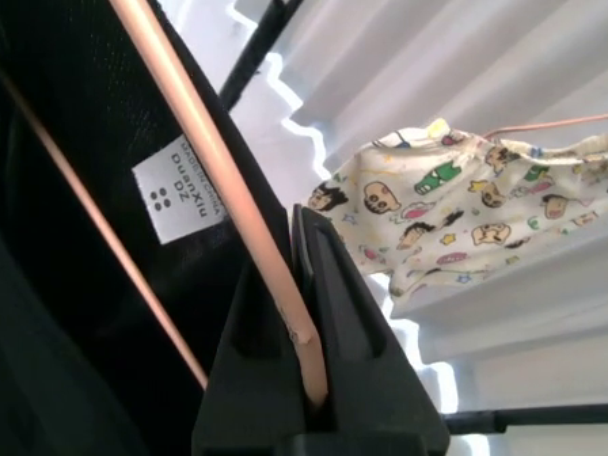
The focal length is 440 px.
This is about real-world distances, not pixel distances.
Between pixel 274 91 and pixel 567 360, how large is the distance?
4.155ft

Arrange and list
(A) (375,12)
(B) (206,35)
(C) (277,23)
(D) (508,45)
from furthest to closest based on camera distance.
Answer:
(B) (206,35)
(A) (375,12)
(D) (508,45)
(C) (277,23)

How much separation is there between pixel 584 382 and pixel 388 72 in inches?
37.47

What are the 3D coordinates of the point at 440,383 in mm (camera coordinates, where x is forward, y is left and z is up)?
(1451, -433, -499)

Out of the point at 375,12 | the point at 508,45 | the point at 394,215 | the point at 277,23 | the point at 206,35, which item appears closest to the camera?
the point at 394,215

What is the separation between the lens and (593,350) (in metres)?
1.096

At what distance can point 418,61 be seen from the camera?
1.234 m

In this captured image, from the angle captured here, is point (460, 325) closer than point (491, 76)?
No

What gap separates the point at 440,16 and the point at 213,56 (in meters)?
0.835

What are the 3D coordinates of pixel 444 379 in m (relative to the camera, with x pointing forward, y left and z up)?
(1.438, -0.441, -0.481)

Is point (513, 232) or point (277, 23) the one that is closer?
point (513, 232)

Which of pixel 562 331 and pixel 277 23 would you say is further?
pixel 562 331

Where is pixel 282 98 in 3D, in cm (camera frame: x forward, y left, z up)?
(165.8, 8.4, 48.9)

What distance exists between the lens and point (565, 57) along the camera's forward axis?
979mm

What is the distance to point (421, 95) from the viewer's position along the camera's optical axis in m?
1.253

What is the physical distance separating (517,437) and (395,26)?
1211 mm

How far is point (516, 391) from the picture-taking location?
4.170 ft

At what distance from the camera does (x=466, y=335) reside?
1343 millimetres

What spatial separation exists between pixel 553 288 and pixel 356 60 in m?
0.841

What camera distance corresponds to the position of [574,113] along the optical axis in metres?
0.995

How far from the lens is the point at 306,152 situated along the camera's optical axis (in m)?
1.640

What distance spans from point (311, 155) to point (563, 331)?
0.941 m

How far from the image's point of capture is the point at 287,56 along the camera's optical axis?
5.246ft
